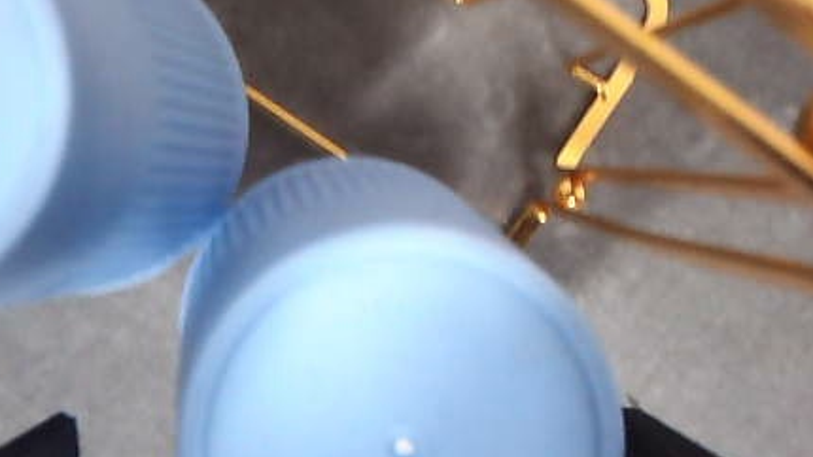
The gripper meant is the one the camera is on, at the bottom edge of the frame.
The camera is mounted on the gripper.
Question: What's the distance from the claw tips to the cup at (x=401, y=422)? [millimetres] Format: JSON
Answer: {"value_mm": 21}

